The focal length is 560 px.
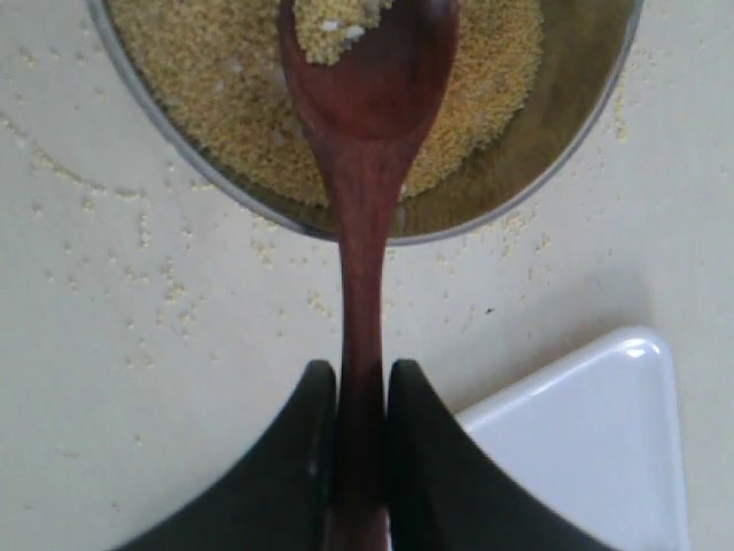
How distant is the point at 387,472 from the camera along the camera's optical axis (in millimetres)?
105

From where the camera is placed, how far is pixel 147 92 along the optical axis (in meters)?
0.111

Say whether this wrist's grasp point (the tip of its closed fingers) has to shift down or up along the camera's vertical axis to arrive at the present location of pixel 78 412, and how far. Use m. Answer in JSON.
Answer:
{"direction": "down", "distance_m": 0.021}

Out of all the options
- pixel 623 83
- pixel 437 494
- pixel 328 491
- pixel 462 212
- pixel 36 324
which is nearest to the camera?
pixel 437 494

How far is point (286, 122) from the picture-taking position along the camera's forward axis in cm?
14.1

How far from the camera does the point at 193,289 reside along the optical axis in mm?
191

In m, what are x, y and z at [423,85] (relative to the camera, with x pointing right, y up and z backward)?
(0.012, 0.034, -0.116)

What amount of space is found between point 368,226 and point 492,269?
0.139m

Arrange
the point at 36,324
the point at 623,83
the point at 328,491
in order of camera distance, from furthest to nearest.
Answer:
the point at 623,83
the point at 36,324
the point at 328,491

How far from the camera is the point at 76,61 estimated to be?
16.1cm

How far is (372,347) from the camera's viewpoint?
0.345 feet

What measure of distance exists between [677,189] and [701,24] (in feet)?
0.235

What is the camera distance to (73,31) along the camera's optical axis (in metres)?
0.159

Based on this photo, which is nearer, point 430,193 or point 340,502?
point 340,502

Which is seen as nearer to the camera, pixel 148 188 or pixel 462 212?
pixel 462 212

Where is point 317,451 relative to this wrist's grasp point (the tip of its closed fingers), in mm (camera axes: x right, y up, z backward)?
(-6, 3, 38)

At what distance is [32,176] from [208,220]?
51mm

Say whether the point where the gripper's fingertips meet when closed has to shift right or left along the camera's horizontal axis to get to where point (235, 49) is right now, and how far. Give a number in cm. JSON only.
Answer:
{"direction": "left", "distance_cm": 2.9}

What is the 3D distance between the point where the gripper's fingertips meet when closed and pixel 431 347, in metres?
0.119

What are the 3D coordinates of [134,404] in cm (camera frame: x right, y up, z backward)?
(-7.8, -5.2, -19.4)

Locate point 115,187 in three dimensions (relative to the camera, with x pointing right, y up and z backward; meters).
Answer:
(-0.076, 0.020, -0.173)

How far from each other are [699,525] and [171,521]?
397mm

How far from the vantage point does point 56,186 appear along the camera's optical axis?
168 millimetres

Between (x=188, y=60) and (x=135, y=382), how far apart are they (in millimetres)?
117

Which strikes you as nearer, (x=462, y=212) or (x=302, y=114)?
(x=302, y=114)

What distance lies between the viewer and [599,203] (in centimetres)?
24.9
